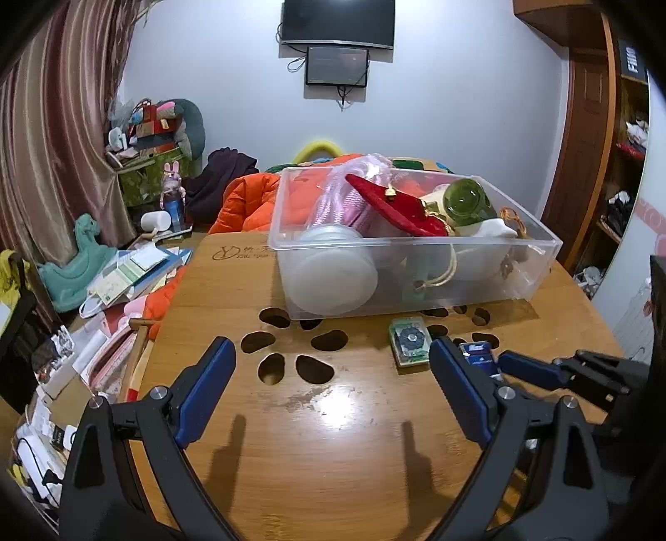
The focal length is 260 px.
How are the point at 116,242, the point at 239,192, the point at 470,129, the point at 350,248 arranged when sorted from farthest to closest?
1. the point at 470,129
2. the point at 116,242
3. the point at 239,192
4. the point at 350,248

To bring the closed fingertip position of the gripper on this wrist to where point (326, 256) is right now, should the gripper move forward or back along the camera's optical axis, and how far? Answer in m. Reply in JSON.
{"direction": "forward", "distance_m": 0.026}

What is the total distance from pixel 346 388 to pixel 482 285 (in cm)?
14.4

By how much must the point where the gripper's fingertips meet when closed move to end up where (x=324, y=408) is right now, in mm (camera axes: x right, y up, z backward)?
(-5, -52, -11)

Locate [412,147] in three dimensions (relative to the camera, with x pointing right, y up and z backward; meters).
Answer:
(0.581, 0.895, -1.669)

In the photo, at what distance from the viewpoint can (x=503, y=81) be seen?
4.134 ft

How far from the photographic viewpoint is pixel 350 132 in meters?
1.610

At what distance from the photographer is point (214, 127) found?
4.915ft

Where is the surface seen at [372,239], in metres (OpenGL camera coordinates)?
(0.024, 0.018, -0.154)

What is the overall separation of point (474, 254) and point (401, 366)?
0.319ft

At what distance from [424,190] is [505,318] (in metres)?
0.178

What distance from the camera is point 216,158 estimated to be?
90.7 cm

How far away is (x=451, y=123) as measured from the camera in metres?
1.539

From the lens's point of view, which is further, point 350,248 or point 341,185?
point 341,185

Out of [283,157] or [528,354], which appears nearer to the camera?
[528,354]

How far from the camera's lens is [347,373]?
0.532ft

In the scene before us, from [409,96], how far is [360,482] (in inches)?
76.66

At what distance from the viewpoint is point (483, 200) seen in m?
0.182

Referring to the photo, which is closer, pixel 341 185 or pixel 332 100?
pixel 341 185

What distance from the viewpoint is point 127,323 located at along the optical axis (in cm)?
32.8

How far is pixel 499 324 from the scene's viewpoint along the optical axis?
0.196 m

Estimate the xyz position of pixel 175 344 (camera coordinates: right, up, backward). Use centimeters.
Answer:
(-12.6, -6.0, -16.9)

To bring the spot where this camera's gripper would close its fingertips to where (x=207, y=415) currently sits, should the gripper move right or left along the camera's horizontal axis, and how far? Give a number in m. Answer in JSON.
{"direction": "left", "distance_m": 0.046}

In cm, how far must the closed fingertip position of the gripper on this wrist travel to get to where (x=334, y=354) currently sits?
5.1

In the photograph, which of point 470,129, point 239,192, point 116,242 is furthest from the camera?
point 470,129

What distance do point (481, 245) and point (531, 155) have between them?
8.011ft

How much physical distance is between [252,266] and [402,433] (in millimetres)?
199
